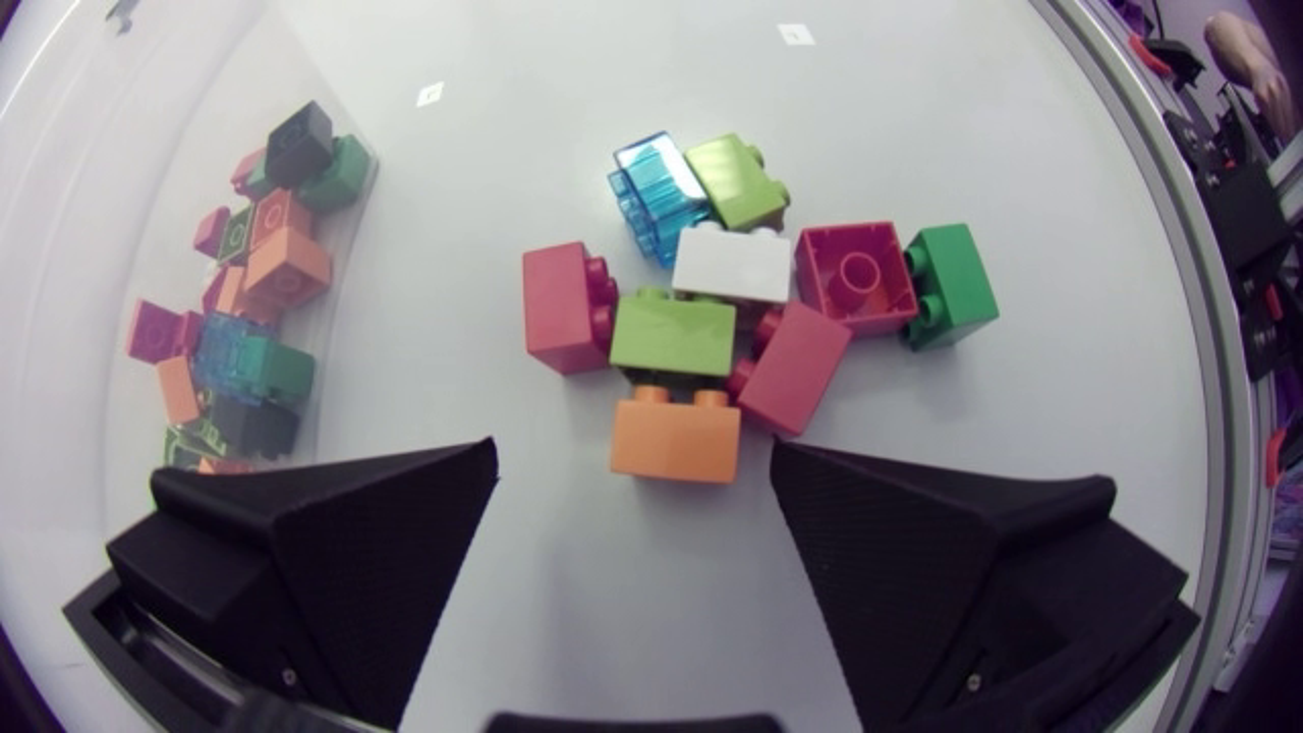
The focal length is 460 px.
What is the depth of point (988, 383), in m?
0.13
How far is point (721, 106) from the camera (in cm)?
17.7
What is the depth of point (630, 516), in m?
0.14
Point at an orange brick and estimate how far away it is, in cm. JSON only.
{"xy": [672, 432], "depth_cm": 11.3}
